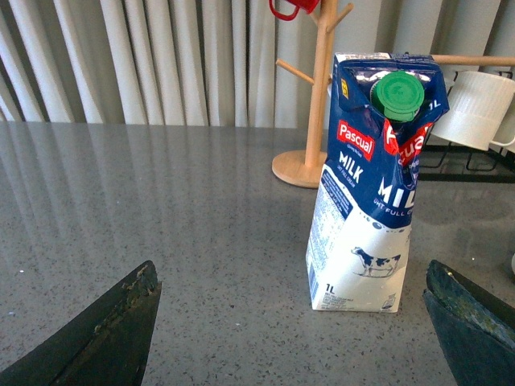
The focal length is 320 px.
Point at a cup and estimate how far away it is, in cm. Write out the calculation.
Pixel: (479, 96)
Edges: (469, 147), (487, 73)
Apparent size = sqrt((487 - 469)^2 + (147 - 73)^2) = 76 px
True size ≈ 10.0 cm
Distance from the camera = focal length * true size / apparent size = 320 * 10.0 / 76 = 42.1 cm
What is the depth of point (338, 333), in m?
0.26
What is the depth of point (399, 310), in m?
0.28
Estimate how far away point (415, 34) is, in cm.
61.6
